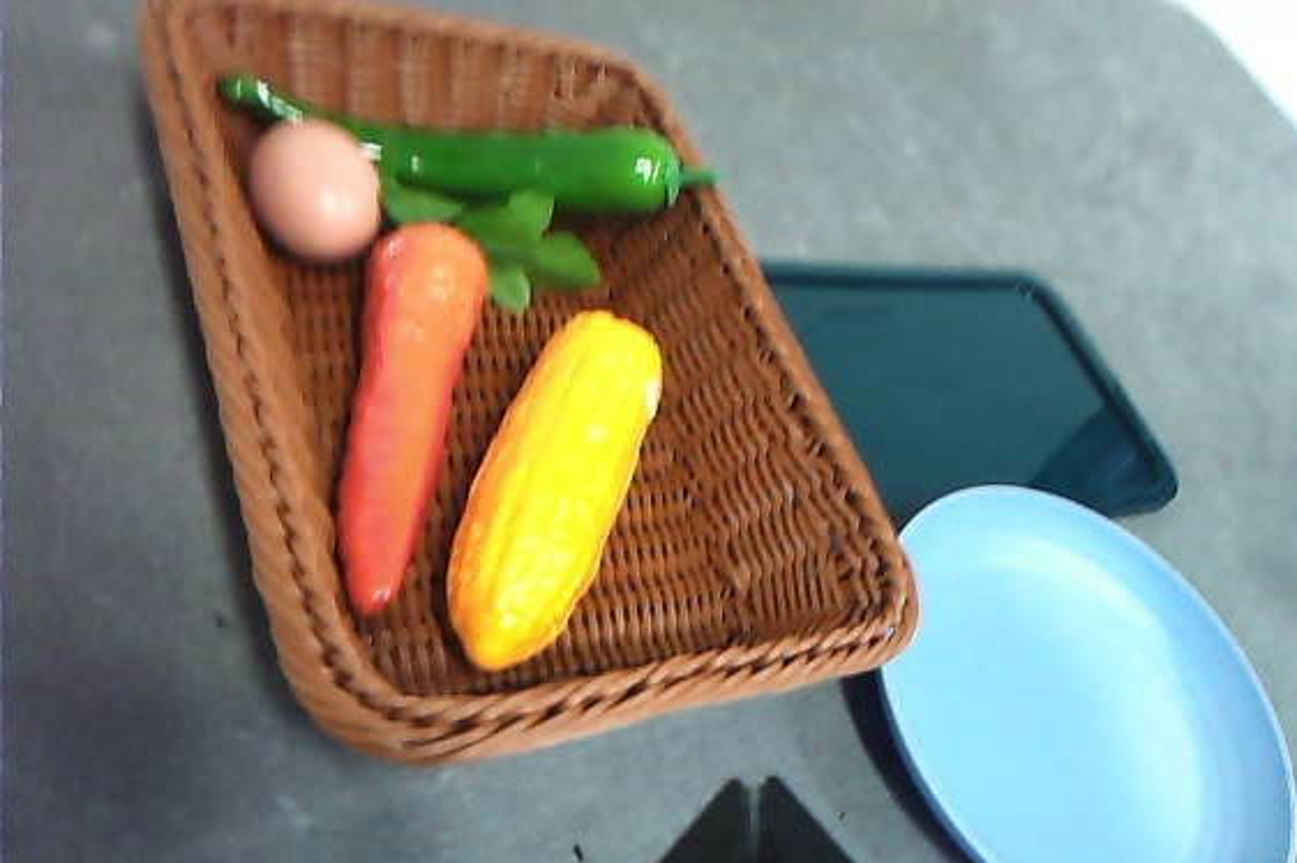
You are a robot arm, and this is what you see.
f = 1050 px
> Which side of the corn at (550, 485) needs a block so the peach at (312, 188) can't slide sideways into it, right or left, from the camera's view?
left
> After rotating the image a quarter turn to the right, would the pepper at (520, 162) sit below or above the peach at (312, 188)?
below
> To get the carrot at (409, 400) out of the picture by the shortest sideways route, do I slide it right or left?
left
> If the items were listed from top to bottom as they appear in the image, would the pepper at (520, 162) come after the carrot at (409, 400)?
no
> Scanning the photo bottom row first and moving up, which gets encountered earlier, the corn at (550, 485) or the peach at (312, 188)?
the corn
> The carrot at (409, 400) never gets reached by a sideways scan starting at the image centre if the scan goes which way, left or right?
right
